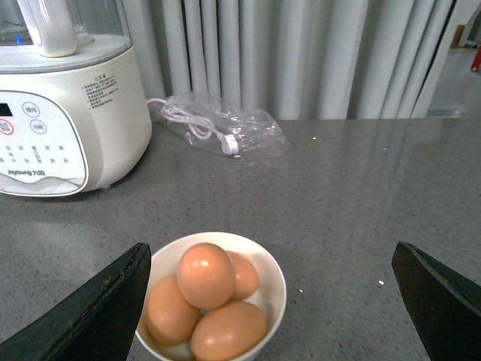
1. how much the gripper must go left-right, up-down and front-back for touching the egg at (173, 319)? Measure in millimetres. Roughly is fine. Reply in plain English.
57 mm to the left, 120 mm down and 60 mm forward.
2. I'm the arm. In my wrist camera, how far is the white bowl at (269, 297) above or below where I'm pointing? Measure in millimetres. Roughly is fine. Reply in plain English.
That's 130 mm down, gripper frame.
3. How far across, left or right, is the white bowl from the jaws? Measure in millimetres. Roughly is fine. Reply in plain English.
15 mm to the right.
4. How far ahead, along the approach direction, is the white bowl from the gripper fingers? Measure in millimetres. Roughly is fine. Reply in plain English.
87 mm ahead.
